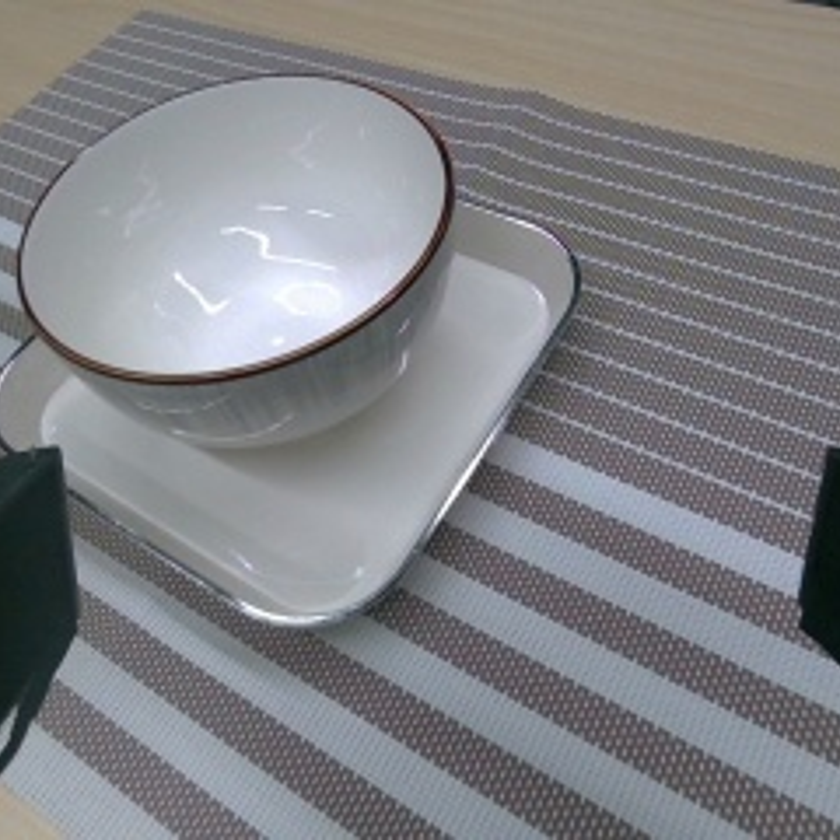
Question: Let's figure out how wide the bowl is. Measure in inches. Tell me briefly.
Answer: Best guess: 4.4 inches.

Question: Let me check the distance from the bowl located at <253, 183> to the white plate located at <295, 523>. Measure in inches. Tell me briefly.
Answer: Best guess: 4.2 inches.

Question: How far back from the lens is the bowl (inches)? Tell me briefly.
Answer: It's about 9.3 inches away.

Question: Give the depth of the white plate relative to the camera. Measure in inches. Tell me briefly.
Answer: Roughly 8.6 inches.

